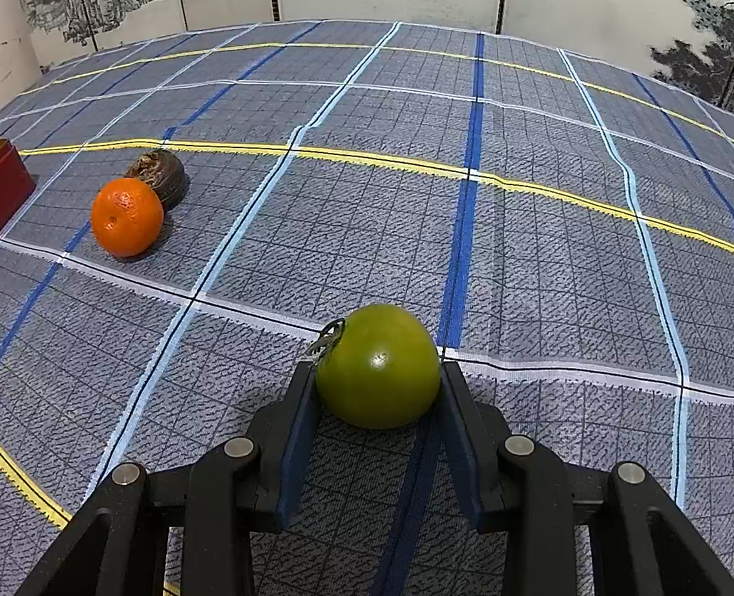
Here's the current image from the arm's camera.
Subtracting the depth of the spot at pixel (608,393) from that of the spot at pixel (233,64) gives twenty centimetres.
Between the spot at pixel (187,167) and the spot at pixel (246,4), the one more in the foreground is the spot at pixel (187,167).
Measured from the camera, the spot at pixel (317,551) is ten centimetres away.
The range from the camera to the spot at pixel (153,356) is thirteen centimetres.
The picture puts the spot at pixel (499,78) at a depth of twenty-eight centimetres.
Taking depth into account, the spot at pixel (187,167) and the spot at pixel (153,356) are thirteen centimetres apart.
